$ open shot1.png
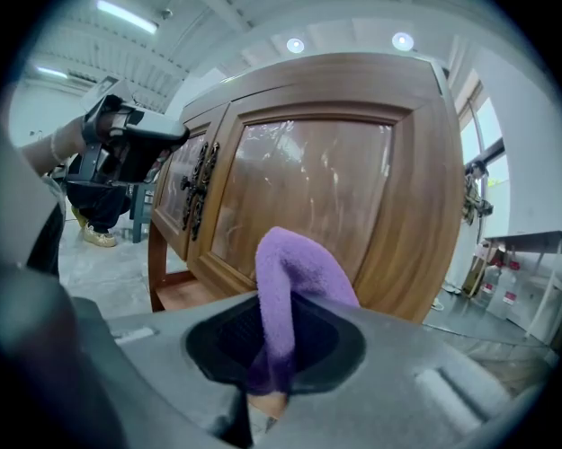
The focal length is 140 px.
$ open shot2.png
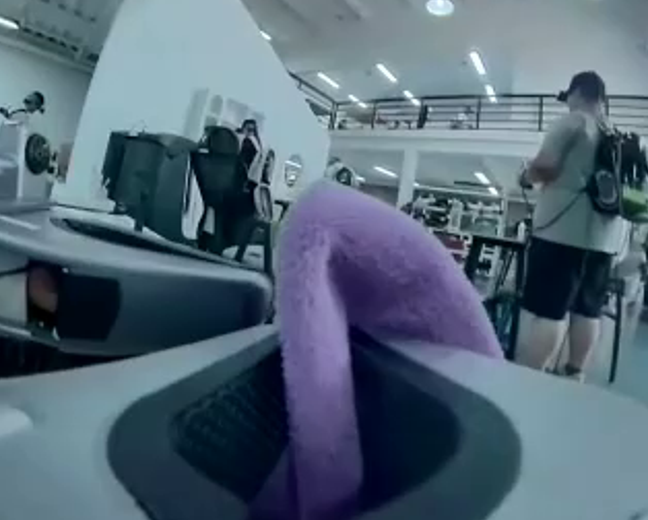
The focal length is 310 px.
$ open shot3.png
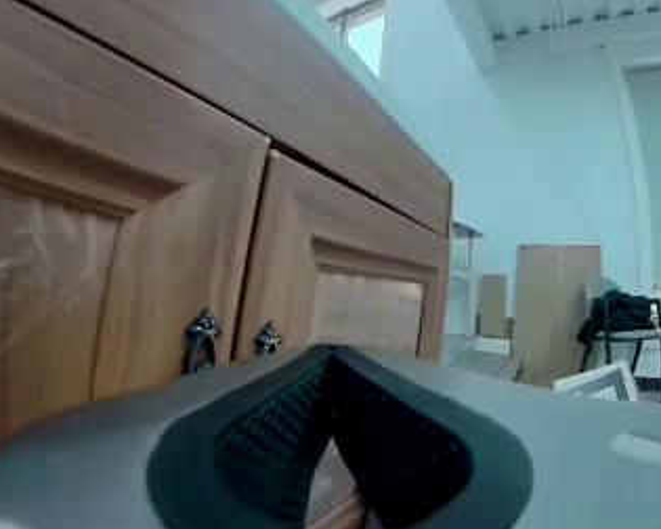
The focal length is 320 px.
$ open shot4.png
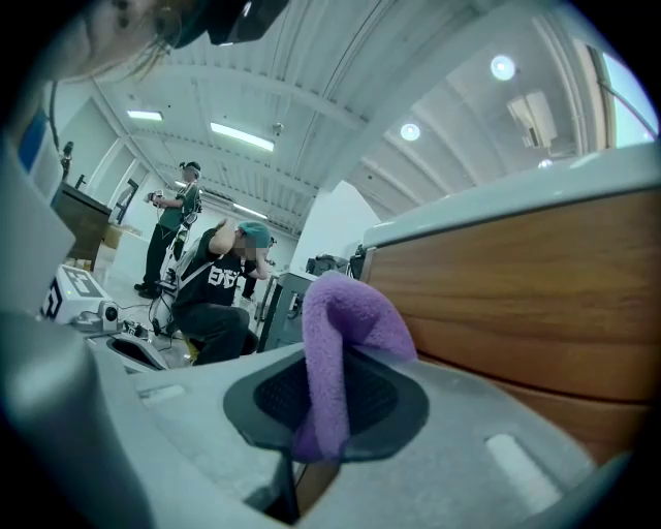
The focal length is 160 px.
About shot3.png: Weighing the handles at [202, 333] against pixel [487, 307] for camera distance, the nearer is the handles at [202, 333].
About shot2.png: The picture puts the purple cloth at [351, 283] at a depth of 4 inches.
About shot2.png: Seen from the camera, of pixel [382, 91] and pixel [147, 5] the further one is pixel [382, 91].
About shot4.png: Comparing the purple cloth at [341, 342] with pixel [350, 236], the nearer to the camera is the purple cloth at [341, 342].
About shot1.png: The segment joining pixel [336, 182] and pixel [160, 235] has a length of 20 inches.
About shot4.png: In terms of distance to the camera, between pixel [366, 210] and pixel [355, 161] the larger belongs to pixel [366, 210].
